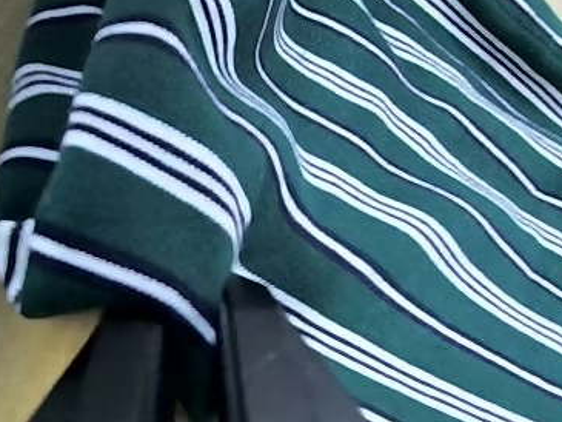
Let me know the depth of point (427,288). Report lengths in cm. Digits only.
13.4

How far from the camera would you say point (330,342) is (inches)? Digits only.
4.5

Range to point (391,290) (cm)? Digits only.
12.7

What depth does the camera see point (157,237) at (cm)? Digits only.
7.3

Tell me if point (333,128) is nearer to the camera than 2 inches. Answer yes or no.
No.

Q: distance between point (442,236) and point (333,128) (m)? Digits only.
0.045

